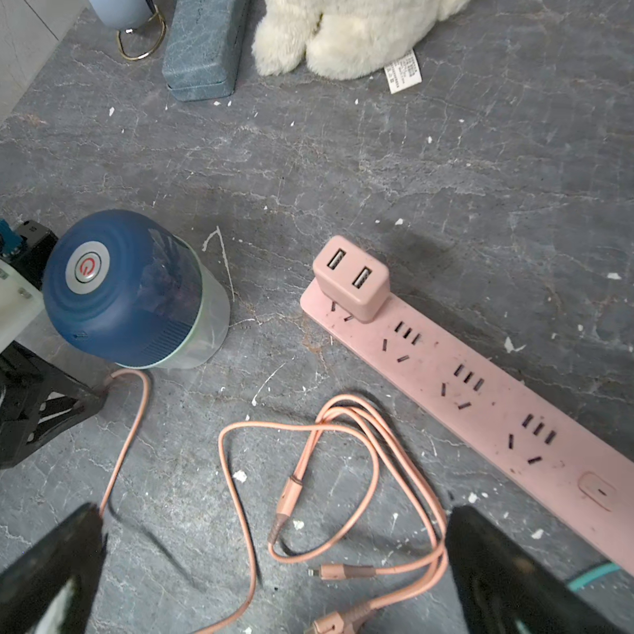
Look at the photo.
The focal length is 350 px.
**Question:** To get my fingers lined up with the power strip at pixel (615, 505), which way and how far do I move sideways? Answer in a sentence.
**Answer:** My estimate is 6.8 inches to the right.

**Question:** From the fingertips, how far forward (along the gripper axis) is the power strip at pixel (615, 505)? Tell me briefly.
**Answer:** Approximately 2.5 inches.

